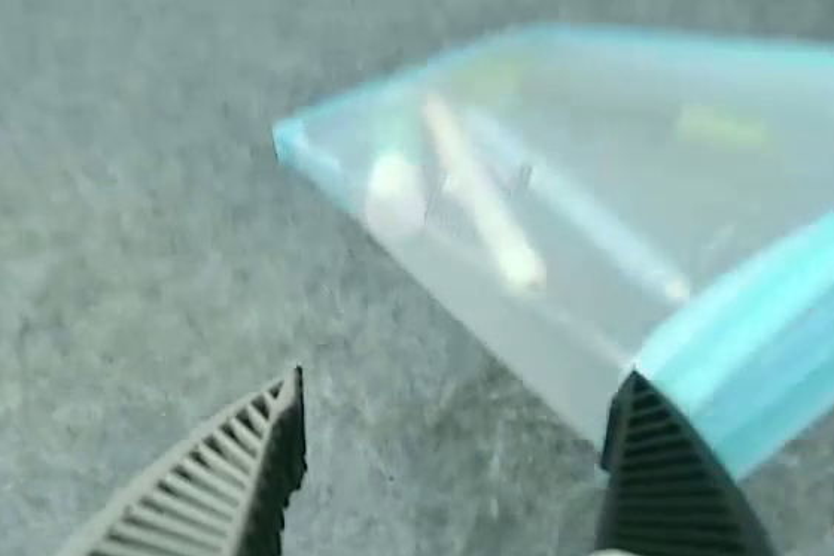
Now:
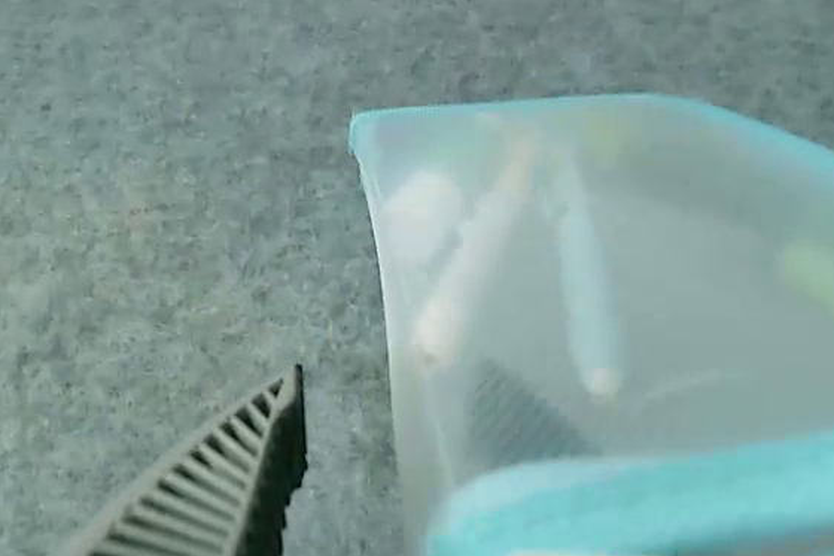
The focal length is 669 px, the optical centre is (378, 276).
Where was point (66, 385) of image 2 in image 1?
[64, 351]
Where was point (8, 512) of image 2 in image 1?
[12, 462]
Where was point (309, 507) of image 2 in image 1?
hidden
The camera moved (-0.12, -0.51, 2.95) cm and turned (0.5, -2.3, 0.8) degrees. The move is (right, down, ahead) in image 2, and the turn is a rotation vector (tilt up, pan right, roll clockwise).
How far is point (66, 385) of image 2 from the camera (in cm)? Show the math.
Match in image 1: (64, 351)
Lens distortion: small
With the camera's turn undone = (64, 351) rotated by (-0.5, 2.3, -0.8) degrees = (97, 360)
Parallax in x = 97 − 66 = 31 px
Pixels from centre = 97 − 378 = -281 px
Depth = (focal length × move right − pixels from centre × move ahead) ÷ parallax = (669 × (-0.12) − (-281) × 2.95) ÷ 31 = (-80.28 − (-828.95)) ÷ 31 = 748.67 ÷ 31 = 24.2 cm
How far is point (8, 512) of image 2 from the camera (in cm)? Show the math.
Match in image 1: (12, 462)
Lens distortion: small
With the camera's turn undone = (12, 462) rotated by (-0.5, 2.3, -0.8) degrees = (48, 469)
Parallax in y = 469 − 512 = -43 px
Pixels from centre = 469 − 276 = 193 px
Depth = (focal length × move down − pixels from centre × move ahead) ÷ parallax = (669 × (-0.51) − 193 × 2.95) ÷ (-43) = (-341.19 − 569.35) ÷ (-43) = -910.54 ÷ (-43) = 21.2 cm
